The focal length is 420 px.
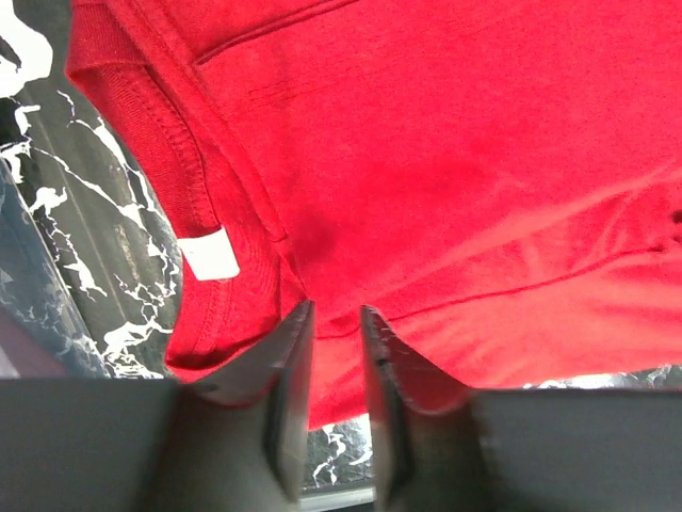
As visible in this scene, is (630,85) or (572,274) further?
(572,274)

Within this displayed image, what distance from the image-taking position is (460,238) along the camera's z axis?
7.15 inches

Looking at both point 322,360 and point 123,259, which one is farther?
point 322,360

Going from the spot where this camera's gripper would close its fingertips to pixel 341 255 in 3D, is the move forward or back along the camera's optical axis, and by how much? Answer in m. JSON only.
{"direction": "forward", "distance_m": 0.031}

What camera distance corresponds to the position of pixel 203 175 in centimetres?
17.5

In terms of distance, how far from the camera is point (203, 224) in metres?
0.182

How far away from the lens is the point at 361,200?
17.8 cm

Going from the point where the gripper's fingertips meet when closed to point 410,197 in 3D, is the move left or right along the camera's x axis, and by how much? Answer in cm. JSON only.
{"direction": "right", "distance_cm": 3.1}

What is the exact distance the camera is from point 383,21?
14.7 centimetres

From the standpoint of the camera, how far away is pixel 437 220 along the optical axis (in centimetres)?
17.9

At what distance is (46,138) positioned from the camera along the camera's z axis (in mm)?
169

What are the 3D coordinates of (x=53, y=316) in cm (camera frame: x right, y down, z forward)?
(-14.0, 2.7, 20.0)

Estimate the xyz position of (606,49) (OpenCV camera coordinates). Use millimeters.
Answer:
(106, -85, 165)

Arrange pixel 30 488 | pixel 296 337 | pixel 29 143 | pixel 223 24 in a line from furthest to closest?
pixel 29 143 → pixel 223 24 → pixel 296 337 → pixel 30 488

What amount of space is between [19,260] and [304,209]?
0.131 m

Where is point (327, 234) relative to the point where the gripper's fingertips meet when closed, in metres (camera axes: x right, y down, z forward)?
(-0.005, -0.030, 0.032)

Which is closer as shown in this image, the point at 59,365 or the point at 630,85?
the point at 630,85

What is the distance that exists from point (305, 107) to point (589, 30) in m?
0.116

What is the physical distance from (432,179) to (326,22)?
7.3 centimetres

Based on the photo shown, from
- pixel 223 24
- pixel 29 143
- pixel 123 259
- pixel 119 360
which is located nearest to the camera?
pixel 223 24

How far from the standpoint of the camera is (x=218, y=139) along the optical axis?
16.5cm

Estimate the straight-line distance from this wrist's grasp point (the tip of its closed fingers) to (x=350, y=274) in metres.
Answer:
0.035

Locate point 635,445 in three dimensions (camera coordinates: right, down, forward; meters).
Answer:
(0.022, 0.014, 0.031)

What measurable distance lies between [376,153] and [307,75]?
0.134ft

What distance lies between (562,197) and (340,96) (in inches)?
4.22

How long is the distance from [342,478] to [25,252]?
0.244 meters

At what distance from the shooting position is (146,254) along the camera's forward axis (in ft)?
0.650
